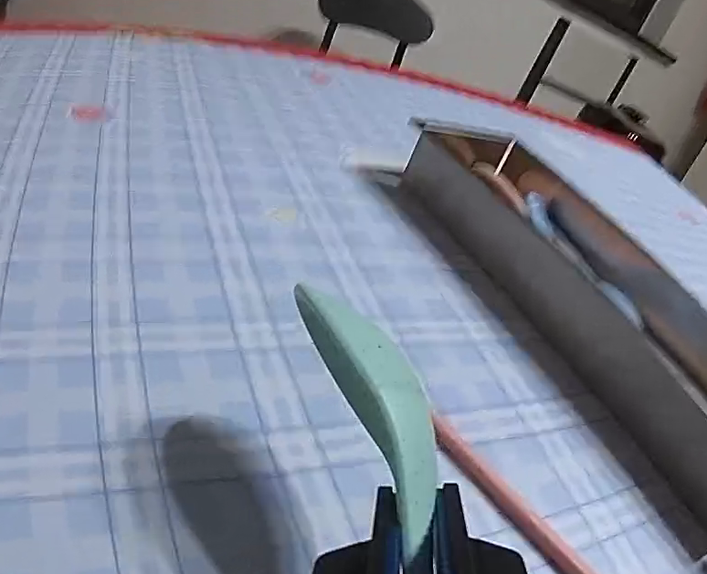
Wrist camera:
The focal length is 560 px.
### Kindly provide the distance between the surface at 502,525 and the tablecloth at 3,292. In cm, please. Reply in plain English.
distance from the surface at 502,525 to the tablecloth at 3,292 is roughly 19.5 cm

### What is the depth separation between the tablecloth at 3,292 and the surface at 183,144, the farther of the two (cm)? Reply in plain English.
The depth of the surface at 183,144 exceeds that of the tablecloth at 3,292 by 12.6 cm.

### Does the surface at 15,28 or the green spoon at 385,393 sit farther from the camera? Reply in plain English.
Of the surface at 15,28 and the green spoon at 385,393, the more distant from the viewpoint is the surface at 15,28.

### in the picture how much farther away the surface at 19,485 is than the surface at 495,565
In cm, please. Reply in plain English.
Compared with the surface at 495,565, the surface at 19,485 is farther from the lens by 4.1 cm.

### What's the distance between the surface at 183,144 and the green spoon at 385,393 (cm)? Reply in plain English.
distance from the surface at 183,144 to the green spoon at 385,393 is roughly 23.1 cm

### Quick one: depth of the surface at 502,525 (cm)? Reply in plain English.
The camera is separated from the surface at 502,525 by 16.8 cm.

### is the surface at 684,104 further away than 100 cm from cam
Answer yes or no.
yes

### Work out how far the surface at 70,302 is from the camera's viewpoint. In cm, please. Reply in plain English.
The range from the camera to the surface at 70,302 is 18.6 cm.

